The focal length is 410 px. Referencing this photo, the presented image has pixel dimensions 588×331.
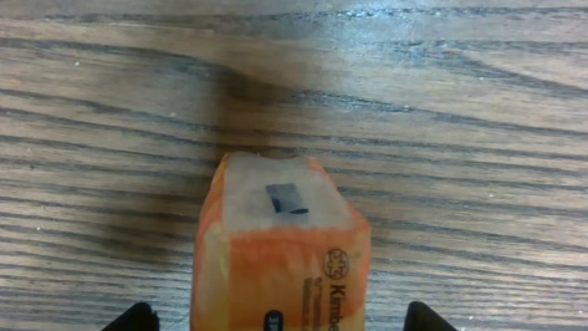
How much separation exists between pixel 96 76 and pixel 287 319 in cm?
7.4

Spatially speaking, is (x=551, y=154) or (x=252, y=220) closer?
(x=252, y=220)

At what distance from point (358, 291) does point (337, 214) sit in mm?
14

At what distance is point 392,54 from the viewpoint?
100 mm

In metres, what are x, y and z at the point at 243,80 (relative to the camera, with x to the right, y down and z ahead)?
(-0.013, -0.021, 0.099)

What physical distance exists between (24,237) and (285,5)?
9.1cm

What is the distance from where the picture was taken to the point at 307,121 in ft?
0.34

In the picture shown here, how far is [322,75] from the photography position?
0.329 ft

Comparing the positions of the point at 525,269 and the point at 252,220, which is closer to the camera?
the point at 252,220

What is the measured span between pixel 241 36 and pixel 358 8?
28mm

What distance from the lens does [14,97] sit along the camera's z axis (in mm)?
97

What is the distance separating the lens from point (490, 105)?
104 millimetres

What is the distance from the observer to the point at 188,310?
111 mm

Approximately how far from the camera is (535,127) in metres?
0.11

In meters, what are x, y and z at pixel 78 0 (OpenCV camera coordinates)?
(-0.051, -0.039, 0.093)

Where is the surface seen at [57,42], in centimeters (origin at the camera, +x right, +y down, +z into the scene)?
(-5.7, -2.9, 9.5)

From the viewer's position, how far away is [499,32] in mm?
101

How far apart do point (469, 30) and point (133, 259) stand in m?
0.10

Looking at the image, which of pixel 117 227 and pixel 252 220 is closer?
pixel 252 220

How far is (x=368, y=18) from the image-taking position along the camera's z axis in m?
0.10
